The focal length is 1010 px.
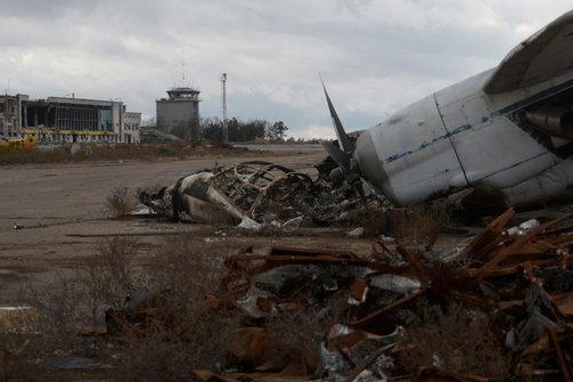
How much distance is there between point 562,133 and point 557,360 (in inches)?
420

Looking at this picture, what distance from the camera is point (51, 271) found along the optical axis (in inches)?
527

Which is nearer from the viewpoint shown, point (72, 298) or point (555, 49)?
point (72, 298)

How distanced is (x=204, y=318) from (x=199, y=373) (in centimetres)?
75

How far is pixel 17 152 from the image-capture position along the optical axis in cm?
6448

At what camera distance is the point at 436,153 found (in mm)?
17353

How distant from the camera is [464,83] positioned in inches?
696

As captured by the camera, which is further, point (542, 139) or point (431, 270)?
point (542, 139)

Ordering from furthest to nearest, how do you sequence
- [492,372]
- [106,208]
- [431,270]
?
[106,208] > [431,270] > [492,372]

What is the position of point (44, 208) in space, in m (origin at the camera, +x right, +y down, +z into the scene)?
(-6.18, 0.44, 26.11)

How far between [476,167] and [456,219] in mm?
1049

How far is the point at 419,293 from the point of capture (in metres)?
7.22

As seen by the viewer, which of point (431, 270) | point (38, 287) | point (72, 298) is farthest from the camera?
point (38, 287)

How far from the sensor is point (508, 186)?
17.1m

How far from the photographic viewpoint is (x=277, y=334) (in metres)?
7.23

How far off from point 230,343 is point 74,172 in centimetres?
4248

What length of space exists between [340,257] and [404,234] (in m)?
8.67

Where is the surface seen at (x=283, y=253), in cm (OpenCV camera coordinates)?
(-3, 52, 838)

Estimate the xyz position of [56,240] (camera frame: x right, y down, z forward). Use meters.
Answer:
(-4.06, 0.86, 17.96)

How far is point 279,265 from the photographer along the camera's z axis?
8.38 meters

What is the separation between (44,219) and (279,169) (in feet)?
18.0

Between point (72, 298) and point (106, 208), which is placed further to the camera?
point (106, 208)

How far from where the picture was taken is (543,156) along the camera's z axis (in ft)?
55.2
